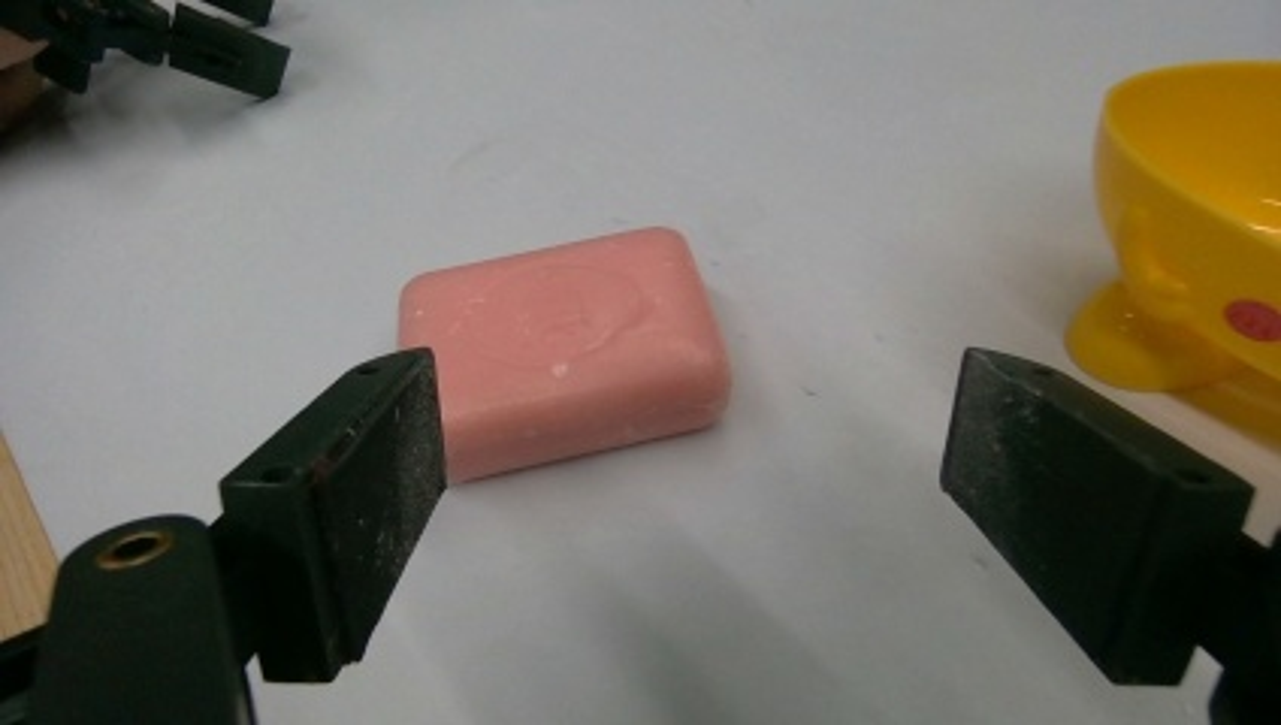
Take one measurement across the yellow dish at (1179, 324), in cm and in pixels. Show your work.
Real size ≈ 7.4 cm
Opposite edges: (1173, 67), (1173, 388)
Size in the image = 388 - 67 = 321 px
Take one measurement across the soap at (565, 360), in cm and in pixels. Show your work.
Real size ≈ 5.2 cm
Opposite edges: (542, 253), (586, 451)
Size in the image = √((586 - 542)² + (451 - 253)²) = 203 px
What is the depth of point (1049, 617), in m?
0.133
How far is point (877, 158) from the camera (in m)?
0.224
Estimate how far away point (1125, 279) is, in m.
0.140
